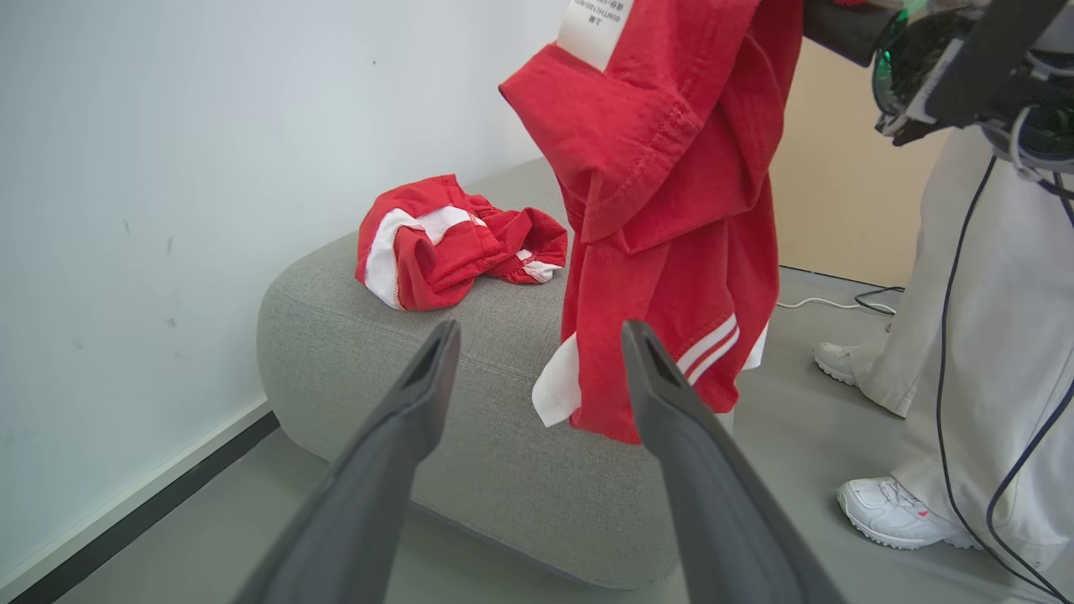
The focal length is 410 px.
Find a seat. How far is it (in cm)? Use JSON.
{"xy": [377, 370], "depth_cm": 41.5}
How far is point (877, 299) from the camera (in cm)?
129.3
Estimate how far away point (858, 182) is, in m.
1.248
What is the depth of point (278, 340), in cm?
45.9
